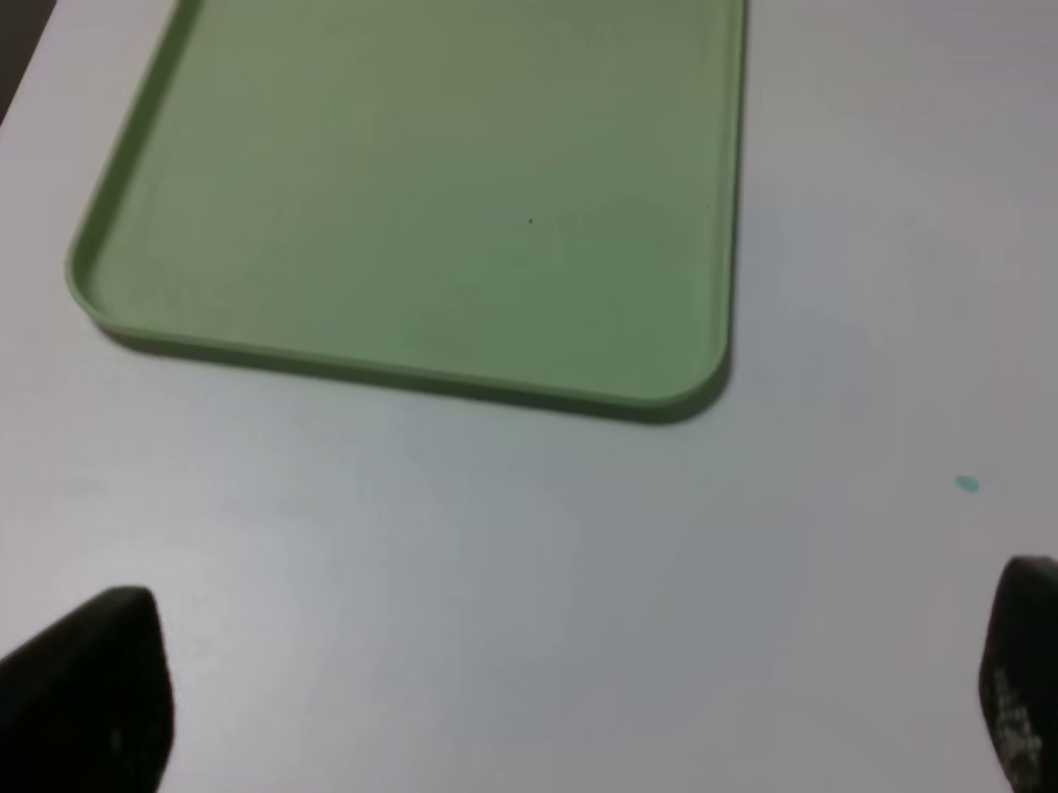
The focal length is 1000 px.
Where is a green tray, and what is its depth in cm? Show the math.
Location: (468, 197)
Endpoints: (102, 183), (734, 211)
Apparent size = sqrt((734 - 102)^2 + (211 - 183)^2) = 633 px
Actual size ≈ 27.4 cm
Distance from the camera = focal length * actual size / apparent size = 1000 * 27.4 / 633 = 43.3 cm
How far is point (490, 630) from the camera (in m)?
0.354
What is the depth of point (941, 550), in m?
0.372
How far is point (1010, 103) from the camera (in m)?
0.481
